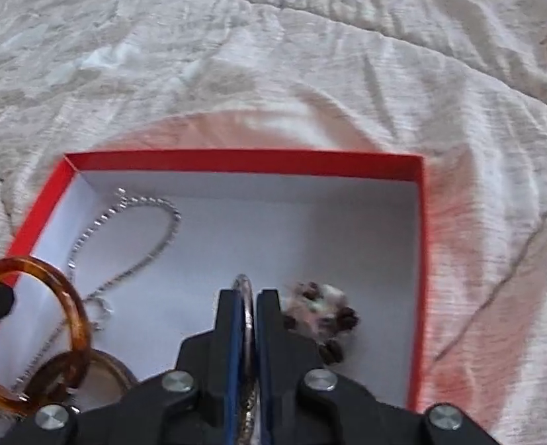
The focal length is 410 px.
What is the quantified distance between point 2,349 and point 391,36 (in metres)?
0.330

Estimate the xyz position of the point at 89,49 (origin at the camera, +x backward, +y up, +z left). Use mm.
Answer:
(-384, 189, 201)

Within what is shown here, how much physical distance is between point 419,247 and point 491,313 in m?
0.044

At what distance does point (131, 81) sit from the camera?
31.8 centimetres

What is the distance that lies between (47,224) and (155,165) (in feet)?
0.254

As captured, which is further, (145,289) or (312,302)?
(145,289)

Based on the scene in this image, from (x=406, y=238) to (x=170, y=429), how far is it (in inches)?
5.41

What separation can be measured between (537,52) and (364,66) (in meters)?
0.127

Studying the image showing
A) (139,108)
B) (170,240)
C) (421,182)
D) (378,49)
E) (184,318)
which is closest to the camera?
(421,182)

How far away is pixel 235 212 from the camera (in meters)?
0.214

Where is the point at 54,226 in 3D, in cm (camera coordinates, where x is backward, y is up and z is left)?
(-21.9, -0.4, 13.1)

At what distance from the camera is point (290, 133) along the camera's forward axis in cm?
22.4

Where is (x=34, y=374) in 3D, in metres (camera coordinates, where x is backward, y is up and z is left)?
(-0.173, -0.081, 0.122)

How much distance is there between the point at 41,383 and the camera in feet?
0.533

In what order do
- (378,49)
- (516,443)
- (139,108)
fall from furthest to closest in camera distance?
(139,108) → (378,49) → (516,443)

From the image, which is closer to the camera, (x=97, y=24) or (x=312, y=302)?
(x=312, y=302)

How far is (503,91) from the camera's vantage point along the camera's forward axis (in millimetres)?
205

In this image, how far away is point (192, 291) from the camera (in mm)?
195

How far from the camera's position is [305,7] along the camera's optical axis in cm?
33.3

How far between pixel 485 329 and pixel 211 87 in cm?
21.9

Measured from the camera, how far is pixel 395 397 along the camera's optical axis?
143 millimetres

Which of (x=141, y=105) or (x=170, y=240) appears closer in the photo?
(x=170, y=240)

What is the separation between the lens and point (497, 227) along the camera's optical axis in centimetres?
16.7
